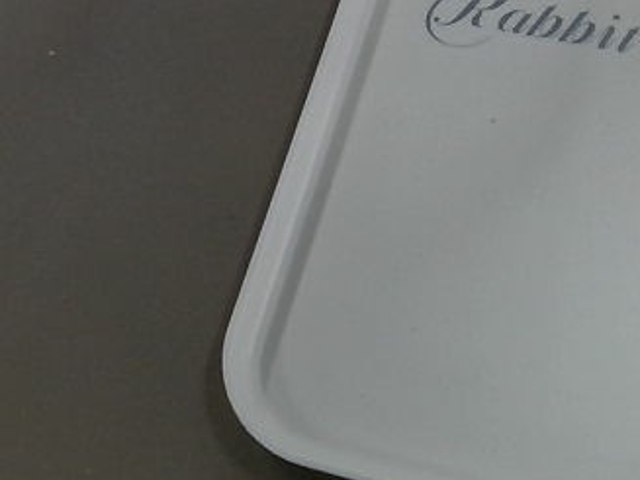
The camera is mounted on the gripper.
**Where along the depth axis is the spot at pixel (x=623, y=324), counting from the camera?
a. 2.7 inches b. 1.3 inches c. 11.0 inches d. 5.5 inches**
c. 11.0 inches

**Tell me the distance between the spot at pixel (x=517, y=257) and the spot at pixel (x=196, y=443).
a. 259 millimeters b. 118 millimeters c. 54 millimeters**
b. 118 millimeters

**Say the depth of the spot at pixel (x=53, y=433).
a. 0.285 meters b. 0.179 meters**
a. 0.285 meters

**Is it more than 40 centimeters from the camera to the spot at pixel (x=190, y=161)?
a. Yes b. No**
b. No

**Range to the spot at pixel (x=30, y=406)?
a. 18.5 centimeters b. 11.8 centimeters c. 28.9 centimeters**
c. 28.9 centimeters

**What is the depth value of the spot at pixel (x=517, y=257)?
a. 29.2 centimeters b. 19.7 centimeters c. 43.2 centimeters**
a. 29.2 centimeters

